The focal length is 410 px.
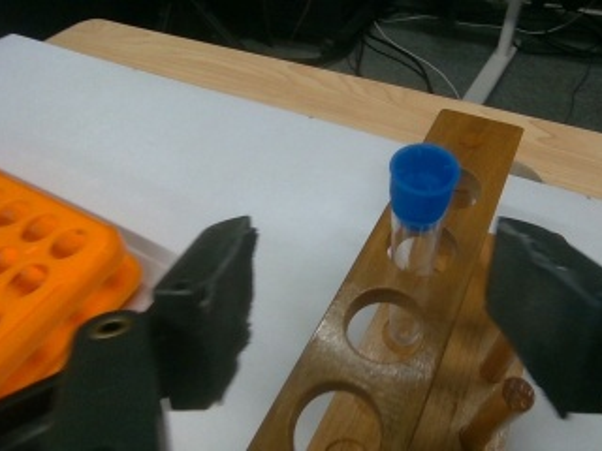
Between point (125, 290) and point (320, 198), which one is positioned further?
point (320, 198)

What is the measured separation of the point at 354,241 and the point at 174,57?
33.3 cm

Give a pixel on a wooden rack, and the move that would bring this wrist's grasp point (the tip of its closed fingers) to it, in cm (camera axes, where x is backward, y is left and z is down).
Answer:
(422,311), offset (-0.2, -1.7, 1.8)

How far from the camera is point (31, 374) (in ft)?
0.62

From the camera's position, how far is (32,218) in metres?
0.21

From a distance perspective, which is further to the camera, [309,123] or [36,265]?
[309,123]

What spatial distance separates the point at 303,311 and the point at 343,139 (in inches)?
5.54

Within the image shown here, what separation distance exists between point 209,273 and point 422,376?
6.3 cm

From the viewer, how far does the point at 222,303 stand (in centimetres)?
7.6

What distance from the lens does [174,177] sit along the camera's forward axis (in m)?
0.30

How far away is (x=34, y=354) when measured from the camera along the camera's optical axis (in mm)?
190

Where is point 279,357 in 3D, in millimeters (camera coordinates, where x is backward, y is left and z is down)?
(-200, 10, 65)

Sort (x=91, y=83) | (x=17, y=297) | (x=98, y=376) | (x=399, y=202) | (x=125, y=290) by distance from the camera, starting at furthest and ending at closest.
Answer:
(x=91, y=83), (x=125, y=290), (x=17, y=297), (x=399, y=202), (x=98, y=376)

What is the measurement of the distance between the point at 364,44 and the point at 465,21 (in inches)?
18.26

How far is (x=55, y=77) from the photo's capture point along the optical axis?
410 millimetres

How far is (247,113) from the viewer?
335 mm

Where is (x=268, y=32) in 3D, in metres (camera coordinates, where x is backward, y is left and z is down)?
(-1.457, 0.114, -0.685)

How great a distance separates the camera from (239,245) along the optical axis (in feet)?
0.28
